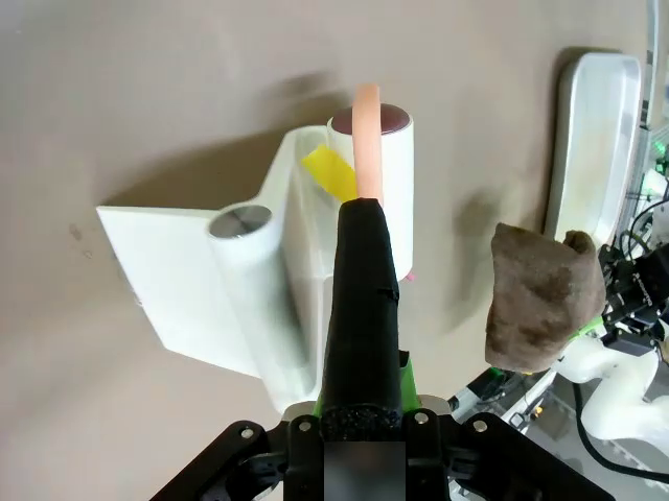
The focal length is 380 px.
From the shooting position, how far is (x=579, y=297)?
0.889ft

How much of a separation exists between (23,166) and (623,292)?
19.32 inches

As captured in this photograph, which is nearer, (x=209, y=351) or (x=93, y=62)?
(x=93, y=62)

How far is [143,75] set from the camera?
15.4 cm

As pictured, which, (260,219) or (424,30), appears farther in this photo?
(424,30)

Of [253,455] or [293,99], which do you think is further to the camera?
[293,99]

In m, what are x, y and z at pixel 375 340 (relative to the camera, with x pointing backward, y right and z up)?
(-0.101, 0.011, -0.023)

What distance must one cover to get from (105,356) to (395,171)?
8.09 inches

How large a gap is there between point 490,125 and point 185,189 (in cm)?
25.7

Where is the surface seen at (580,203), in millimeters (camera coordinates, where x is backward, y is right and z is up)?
(-488, 371, 80)

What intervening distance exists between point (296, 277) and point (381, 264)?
4.1 centimetres

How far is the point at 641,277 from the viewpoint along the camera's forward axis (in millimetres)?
309

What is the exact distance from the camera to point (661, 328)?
29.5 cm

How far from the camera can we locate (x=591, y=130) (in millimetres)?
421

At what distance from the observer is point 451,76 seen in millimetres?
255

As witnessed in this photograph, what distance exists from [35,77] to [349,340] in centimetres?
18.0

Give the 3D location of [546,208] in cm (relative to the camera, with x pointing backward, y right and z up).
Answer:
(-42.7, 26.7, 6.0)

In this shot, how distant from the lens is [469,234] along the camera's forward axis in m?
0.355

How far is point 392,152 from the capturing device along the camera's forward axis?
16.8 cm

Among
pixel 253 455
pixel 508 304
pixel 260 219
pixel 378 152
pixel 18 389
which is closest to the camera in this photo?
pixel 253 455

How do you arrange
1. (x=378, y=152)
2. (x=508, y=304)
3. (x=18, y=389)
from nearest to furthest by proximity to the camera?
(x=378, y=152), (x=18, y=389), (x=508, y=304)

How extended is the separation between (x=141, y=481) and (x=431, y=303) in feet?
1.081

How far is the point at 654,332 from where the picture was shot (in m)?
0.297
